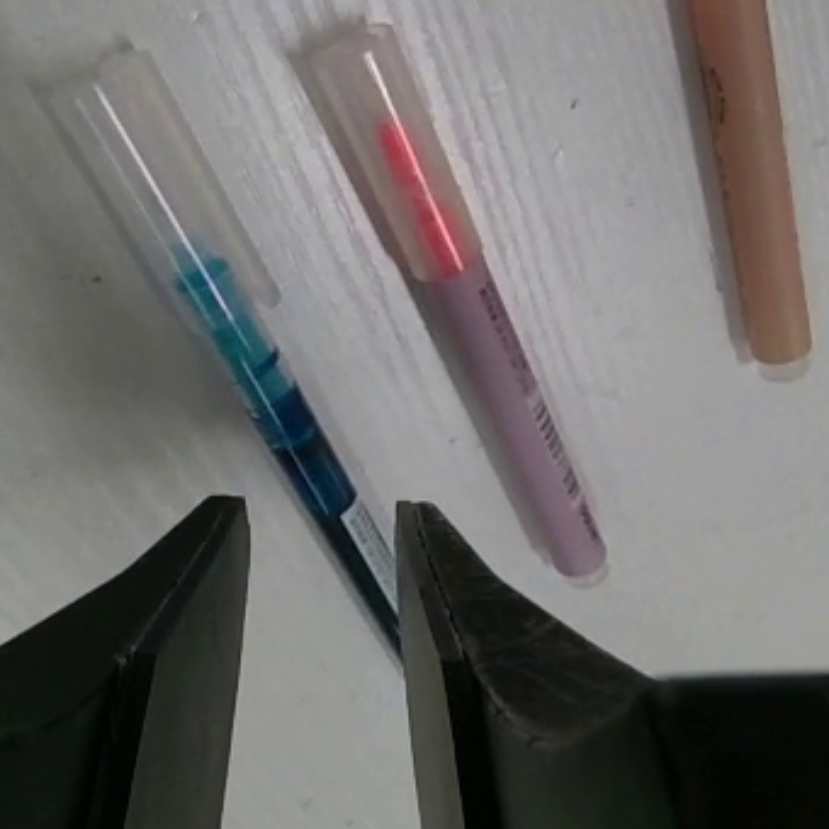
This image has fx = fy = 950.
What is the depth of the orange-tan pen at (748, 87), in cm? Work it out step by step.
Actual span: about 1.1 cm
Edges: (705, 94), (777, 83)
Span in pixels = sqrt((777 - 705)^2 + (94 - 83)^2) = 73 px
Distance = focal length * actual span / span in pixels = 950 * 1.1 / 73 = 14.3 cm
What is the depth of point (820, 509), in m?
0.22
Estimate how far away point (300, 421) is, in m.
0.16
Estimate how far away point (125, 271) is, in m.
0.14
